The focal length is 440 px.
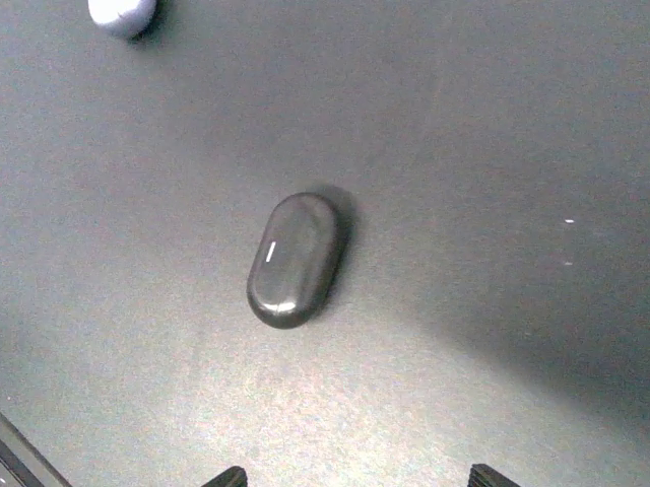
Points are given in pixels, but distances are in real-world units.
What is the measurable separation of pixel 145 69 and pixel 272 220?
0.16 meters

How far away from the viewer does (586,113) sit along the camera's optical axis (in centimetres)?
18.6

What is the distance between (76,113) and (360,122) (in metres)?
0.22

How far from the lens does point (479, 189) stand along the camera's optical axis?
0.652ft

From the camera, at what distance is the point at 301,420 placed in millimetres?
212

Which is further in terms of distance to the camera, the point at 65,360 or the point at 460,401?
the point at 65,360

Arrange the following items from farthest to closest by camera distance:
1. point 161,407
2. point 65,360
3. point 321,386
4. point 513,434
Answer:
point 65,360
point 161,407
point 321,386
point 513,434

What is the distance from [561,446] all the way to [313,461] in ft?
0.35

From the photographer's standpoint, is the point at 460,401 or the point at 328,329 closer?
the point at 460,401

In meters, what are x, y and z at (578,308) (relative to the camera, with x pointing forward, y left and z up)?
(0.174, -0.104, -0.027)

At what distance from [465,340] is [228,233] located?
0.14m

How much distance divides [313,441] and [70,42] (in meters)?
0.33

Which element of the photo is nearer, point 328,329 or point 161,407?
point 328,329

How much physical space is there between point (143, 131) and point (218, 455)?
0.661 ft

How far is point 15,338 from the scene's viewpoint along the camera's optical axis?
0.985 ft

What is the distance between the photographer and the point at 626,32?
7.32 inches

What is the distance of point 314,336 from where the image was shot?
0.22 meters

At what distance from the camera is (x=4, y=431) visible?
0.29 meters

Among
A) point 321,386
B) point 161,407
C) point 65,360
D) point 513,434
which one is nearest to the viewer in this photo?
point 513,434

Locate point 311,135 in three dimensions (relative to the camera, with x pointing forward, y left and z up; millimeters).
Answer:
(239, 7, 59)

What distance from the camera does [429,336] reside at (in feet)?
0.64

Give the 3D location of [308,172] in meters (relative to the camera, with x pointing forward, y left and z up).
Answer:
(0.236, 0.009, 0.038)

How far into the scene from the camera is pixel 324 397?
20.9 cm
